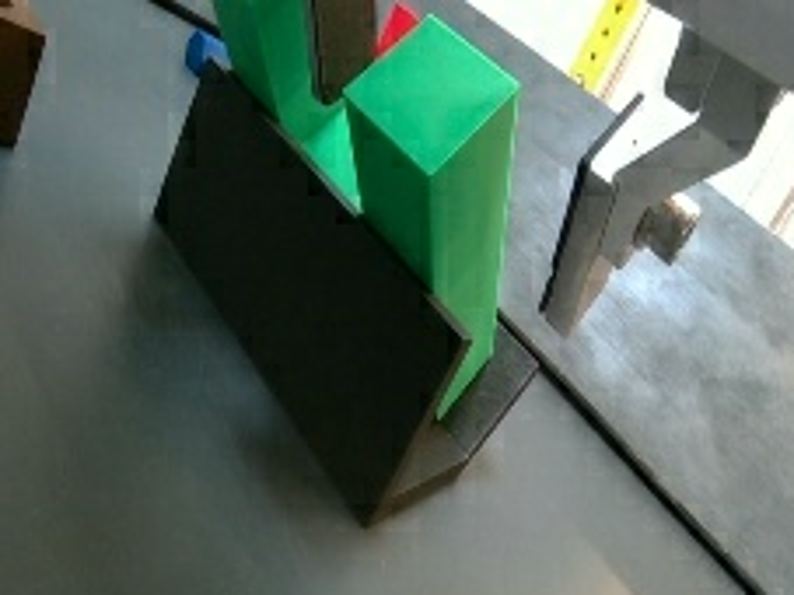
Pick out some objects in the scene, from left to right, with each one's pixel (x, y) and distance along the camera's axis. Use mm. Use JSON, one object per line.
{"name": "blue block", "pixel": [201, 47], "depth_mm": 362}
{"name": "black angled holder", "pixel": [362, 358], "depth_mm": 150}
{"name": "red block", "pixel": [400, 22], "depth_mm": 327}
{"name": "green U-shaped block", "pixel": [431, 120], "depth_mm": 125}

